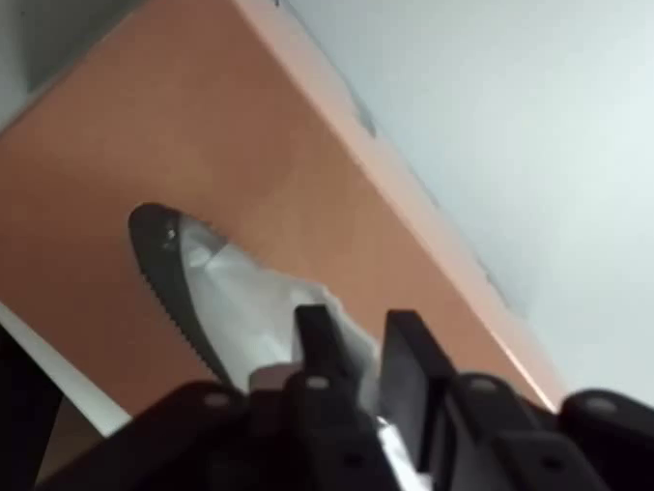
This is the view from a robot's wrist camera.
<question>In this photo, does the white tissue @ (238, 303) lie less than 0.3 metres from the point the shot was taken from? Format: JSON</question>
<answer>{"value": true}</answer>
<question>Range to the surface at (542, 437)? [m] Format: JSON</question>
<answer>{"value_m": 0.109}</answer>
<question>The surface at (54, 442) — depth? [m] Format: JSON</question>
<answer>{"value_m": 0.462}</answer>
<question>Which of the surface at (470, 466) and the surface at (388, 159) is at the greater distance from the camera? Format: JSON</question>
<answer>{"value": "surface at (388, 159)"}</answer>
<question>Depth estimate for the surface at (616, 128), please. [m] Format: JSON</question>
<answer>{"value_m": 0.326}</answer>
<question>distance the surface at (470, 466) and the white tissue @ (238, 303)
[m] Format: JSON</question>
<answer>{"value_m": 0.097}</answer>
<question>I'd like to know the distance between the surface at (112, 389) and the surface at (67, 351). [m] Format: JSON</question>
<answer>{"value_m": 0.021}</answer>
